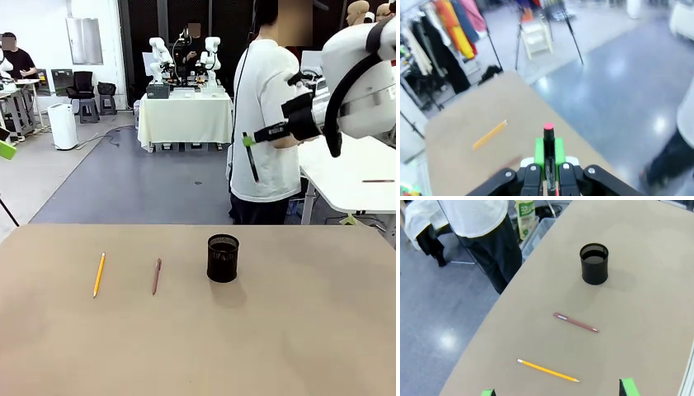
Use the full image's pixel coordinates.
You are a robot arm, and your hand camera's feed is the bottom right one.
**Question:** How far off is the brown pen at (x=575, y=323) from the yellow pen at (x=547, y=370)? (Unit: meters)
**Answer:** 0.154 meters

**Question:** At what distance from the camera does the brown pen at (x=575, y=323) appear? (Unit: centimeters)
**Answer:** 62.8 centimeters

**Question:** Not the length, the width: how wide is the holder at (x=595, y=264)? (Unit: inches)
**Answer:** 3.0 inches

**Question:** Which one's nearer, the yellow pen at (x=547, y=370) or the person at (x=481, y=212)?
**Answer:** the yellow pen

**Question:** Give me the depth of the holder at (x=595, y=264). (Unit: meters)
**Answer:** 0.585 meters

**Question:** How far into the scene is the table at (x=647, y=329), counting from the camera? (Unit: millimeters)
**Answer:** 584 millimeters

